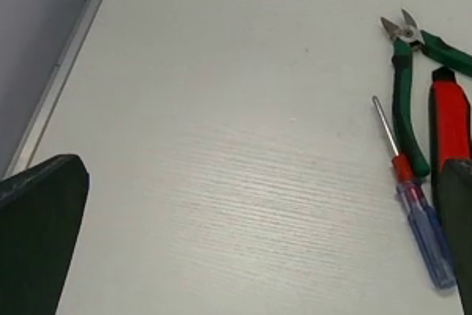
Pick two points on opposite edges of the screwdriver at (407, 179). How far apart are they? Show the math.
Actual size ≈ 15.6 cm
Edge pixels: (374, 96), (450, 286)
Apparent size = √((450 − 374)² + (286 − 96)²) = 205 px
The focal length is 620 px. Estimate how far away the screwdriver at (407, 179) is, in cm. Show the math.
Distance from the camera = focal length × actual size ÷ apparent size = 620 × 15.6 ÷ 205 = 47.2 cm
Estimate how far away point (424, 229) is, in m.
0.442
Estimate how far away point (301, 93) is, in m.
0.510
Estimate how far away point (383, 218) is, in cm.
45.9
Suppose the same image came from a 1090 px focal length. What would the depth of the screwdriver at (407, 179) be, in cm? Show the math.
Distance from the camera = focal length × actual size ÷ apparent size = 1090 × 15.6 ÷ 205 = 82.9 cm
